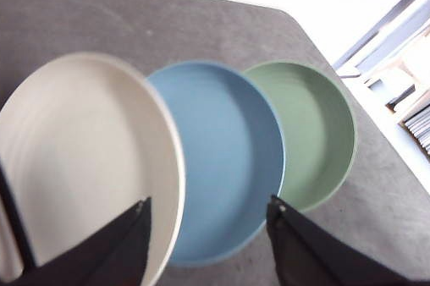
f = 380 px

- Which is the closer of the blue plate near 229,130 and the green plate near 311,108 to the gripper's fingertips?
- The blue plate.
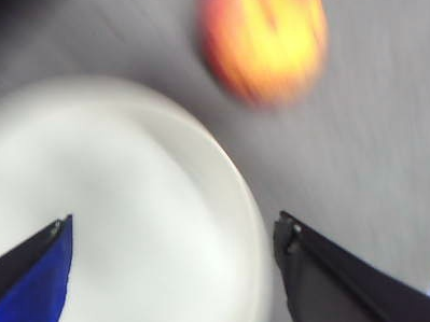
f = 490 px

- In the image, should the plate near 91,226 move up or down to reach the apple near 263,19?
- Up.
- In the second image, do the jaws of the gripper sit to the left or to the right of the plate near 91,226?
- Right.
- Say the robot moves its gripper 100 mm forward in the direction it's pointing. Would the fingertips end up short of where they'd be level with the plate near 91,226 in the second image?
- Yep.
